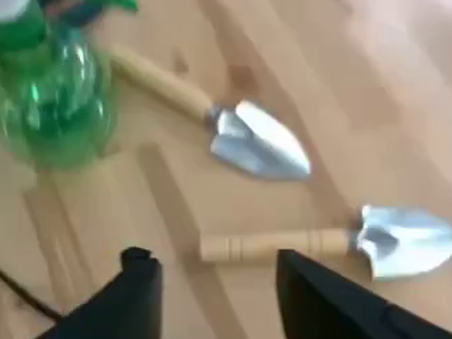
[request] Which way would a fan aimed from the wooden-handled pale trowel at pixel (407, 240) at the wooden handle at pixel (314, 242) push the air, left or right as seen by the camera?
[reply] left
[request] If the left half of the photo were blacked out, could you still see the wooden handle?
[reply] yes
[request] Suppose the wooden-handled pale trowel gets flicked horizontally so it leaves the picture as soon as possible. Does it go left or right?
[reply] right
[request] After mirroring the image left-to-right, which would appear higher, the green-and-white spray bottle at pixel (42, 76) or the wooden handle?
[reply] the green-and-white spray bottle
[request] If you covered the right half of this photo with your hand, would most of the green-and-white spray bottle at pixel (42, 76) still be visible?
[reply] yes
